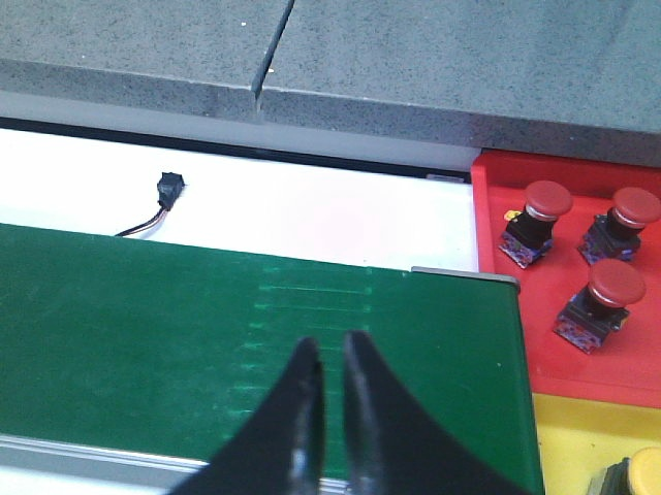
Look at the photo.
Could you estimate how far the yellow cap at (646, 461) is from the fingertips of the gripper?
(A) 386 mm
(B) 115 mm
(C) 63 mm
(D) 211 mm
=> D
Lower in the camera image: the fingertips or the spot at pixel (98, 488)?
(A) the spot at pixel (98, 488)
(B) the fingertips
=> A
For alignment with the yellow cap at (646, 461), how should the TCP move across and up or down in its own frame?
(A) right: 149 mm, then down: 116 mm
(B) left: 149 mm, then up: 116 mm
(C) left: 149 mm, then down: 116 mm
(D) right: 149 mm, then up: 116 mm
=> A
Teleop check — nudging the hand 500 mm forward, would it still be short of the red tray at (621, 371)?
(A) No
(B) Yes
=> A
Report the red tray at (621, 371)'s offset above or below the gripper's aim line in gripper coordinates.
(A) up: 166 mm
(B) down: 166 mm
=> B
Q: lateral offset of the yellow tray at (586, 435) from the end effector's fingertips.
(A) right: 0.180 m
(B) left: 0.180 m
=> A
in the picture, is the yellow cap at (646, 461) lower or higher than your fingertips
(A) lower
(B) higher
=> A
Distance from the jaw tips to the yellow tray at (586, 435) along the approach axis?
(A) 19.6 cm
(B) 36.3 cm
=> A
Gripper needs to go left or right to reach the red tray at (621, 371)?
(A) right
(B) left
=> A
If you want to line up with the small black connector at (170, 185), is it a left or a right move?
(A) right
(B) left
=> B
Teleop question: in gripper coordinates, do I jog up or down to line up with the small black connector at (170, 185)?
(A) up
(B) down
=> B
